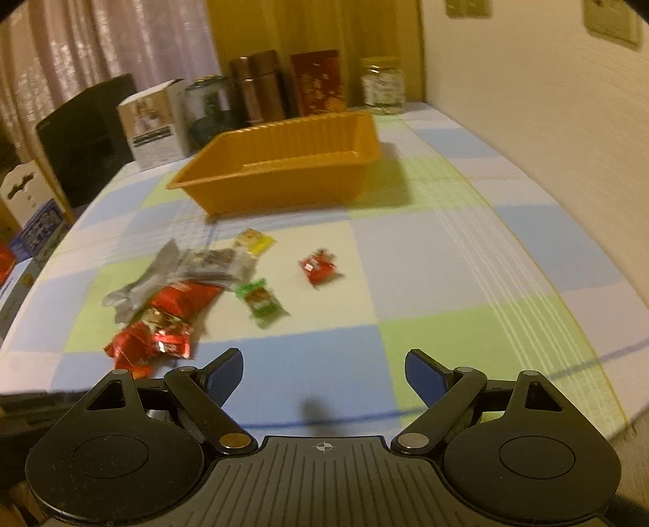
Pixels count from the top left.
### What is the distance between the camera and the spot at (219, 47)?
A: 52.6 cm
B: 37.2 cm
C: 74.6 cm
A

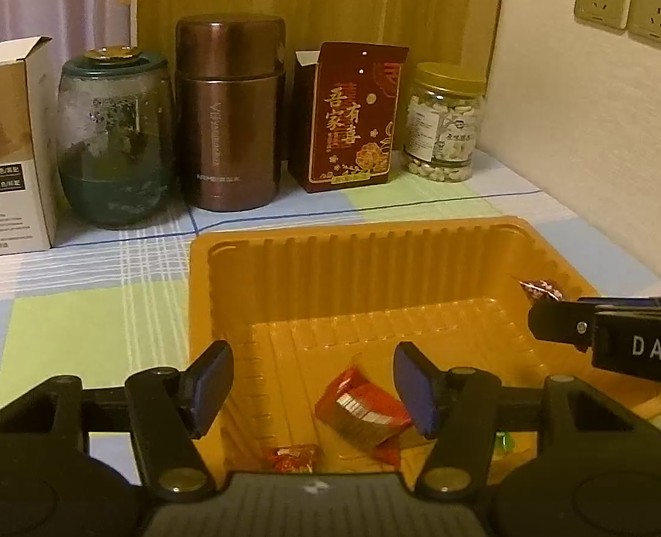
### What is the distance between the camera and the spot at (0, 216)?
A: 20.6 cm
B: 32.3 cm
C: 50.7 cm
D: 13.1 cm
B

